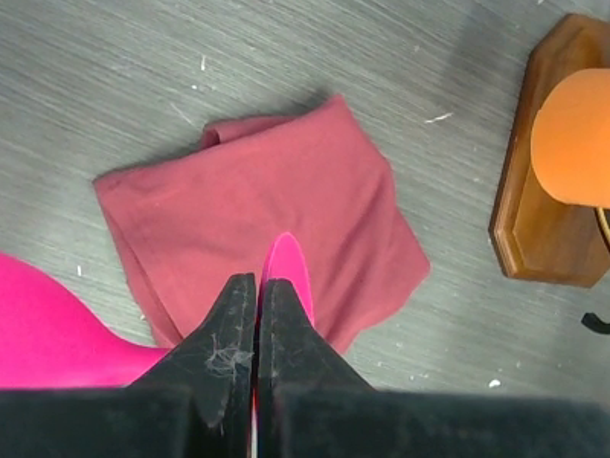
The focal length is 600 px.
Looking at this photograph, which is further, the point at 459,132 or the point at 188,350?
the point at 459,132

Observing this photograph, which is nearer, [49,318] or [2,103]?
[49,318]

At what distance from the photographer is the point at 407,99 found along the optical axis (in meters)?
0.456

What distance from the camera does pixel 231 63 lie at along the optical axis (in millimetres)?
408

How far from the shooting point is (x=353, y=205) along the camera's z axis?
0.433 meters

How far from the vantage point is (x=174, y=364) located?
89mm

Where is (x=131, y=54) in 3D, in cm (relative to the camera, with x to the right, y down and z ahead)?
(-11.4, -11.5, 38.5)

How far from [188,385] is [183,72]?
0.348 metres

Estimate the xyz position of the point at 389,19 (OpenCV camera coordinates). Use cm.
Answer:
(6.1, -15.3, 43.8)

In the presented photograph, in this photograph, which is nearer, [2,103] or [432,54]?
[2,103]

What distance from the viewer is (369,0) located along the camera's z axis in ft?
1.411

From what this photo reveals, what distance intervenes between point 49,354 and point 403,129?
1.141 ft

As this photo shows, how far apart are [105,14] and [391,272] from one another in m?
0.265

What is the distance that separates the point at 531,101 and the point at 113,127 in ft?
1.048

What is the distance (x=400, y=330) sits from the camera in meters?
0.495

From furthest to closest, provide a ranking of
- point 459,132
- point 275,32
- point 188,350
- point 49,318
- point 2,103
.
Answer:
point 459,132, point 275,32, point 2,103, point 49,318, point 188,350

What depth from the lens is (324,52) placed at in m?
0.427

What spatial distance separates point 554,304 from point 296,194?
27.3cm

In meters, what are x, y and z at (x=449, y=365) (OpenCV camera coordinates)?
(0.122, 0.116, 0.518)

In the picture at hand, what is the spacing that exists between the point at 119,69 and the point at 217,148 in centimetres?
8.3

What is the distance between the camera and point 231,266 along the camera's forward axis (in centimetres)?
40.6

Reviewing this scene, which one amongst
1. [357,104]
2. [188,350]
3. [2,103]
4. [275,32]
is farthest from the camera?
[357,104]

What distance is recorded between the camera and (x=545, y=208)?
1.636 ft
